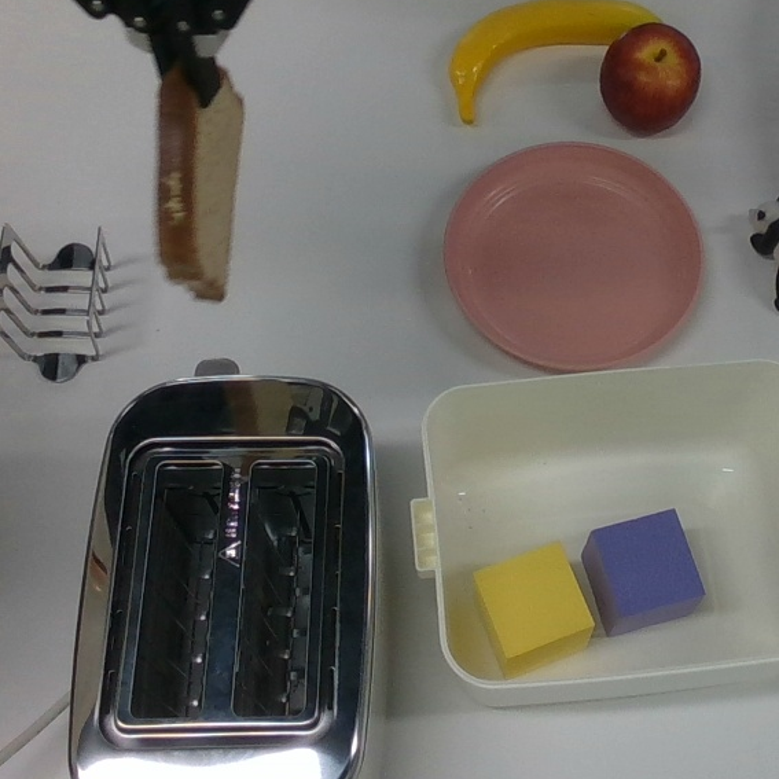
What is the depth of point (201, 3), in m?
0.54
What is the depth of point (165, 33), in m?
0.55
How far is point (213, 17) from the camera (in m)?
0.53
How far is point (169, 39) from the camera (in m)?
0.56
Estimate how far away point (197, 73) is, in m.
0.56
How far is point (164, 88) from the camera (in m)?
0.57
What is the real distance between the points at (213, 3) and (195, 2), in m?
0.02
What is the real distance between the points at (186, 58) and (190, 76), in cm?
1.0
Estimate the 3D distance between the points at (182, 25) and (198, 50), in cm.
1.7
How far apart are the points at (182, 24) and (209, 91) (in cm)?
3.8
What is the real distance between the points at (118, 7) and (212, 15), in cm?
4.8
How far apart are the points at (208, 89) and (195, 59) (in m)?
0.02
